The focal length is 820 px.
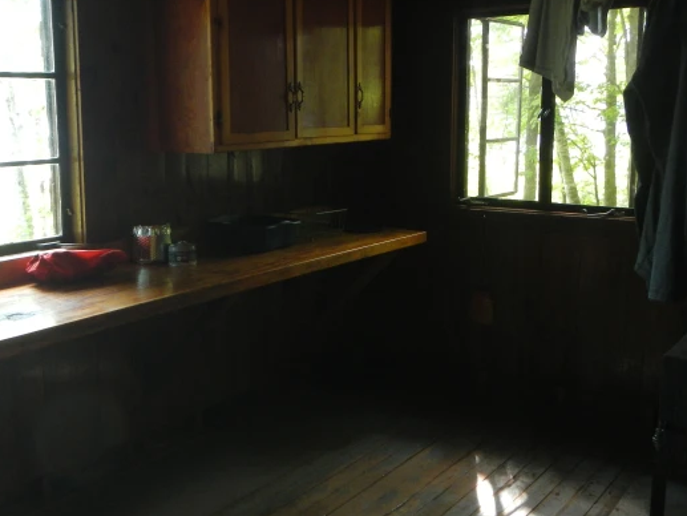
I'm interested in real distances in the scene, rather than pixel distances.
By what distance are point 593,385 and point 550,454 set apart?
501 mm

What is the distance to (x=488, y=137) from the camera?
4.02m

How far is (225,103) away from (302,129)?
1.63 ft

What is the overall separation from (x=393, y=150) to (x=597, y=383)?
1501 millimetres

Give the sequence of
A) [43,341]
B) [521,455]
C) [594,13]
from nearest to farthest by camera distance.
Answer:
[43,341]
[594,13]
[521,455]

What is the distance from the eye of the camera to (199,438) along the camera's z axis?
139 inches

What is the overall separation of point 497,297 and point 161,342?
164 centimetres

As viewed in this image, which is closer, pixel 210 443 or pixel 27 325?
pixel 27 325

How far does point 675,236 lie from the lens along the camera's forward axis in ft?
8.39

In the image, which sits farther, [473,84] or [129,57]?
[473,84]

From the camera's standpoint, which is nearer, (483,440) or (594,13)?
(594,13)

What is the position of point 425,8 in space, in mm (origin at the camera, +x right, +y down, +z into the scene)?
(405, -1227, 4011)

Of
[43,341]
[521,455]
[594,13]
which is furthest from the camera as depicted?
[521,455]

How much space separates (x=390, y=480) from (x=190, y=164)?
5.01 feet

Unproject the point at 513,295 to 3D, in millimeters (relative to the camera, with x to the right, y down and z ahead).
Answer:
(812, 180, 3968)

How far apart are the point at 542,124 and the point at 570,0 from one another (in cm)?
92

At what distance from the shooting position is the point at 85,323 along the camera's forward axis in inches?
92.6

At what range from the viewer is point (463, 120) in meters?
4.04

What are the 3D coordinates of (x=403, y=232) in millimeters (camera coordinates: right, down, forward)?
(279, -122, 3853)

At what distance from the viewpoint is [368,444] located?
352 cm

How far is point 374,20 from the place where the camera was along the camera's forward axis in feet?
12.7

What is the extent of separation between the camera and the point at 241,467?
128 inches

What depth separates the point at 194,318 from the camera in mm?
3413
